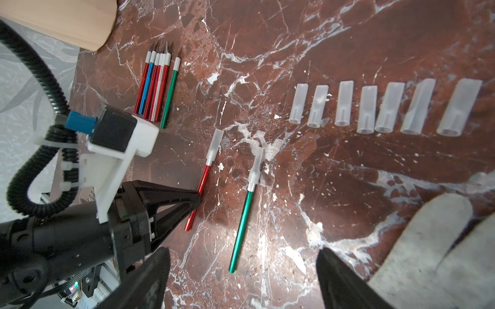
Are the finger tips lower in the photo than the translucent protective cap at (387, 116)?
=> Yes.
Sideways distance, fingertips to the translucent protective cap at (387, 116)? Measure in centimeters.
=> That's 12.3 cm to the right.
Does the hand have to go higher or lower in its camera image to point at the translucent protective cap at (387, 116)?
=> Needs to go up.
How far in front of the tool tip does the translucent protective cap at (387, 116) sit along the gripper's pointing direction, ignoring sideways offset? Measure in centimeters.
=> Close to 8.5 cm.
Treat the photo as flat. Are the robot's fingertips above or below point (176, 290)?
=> In the photo, the robot's fingertips are above point (176, 290).
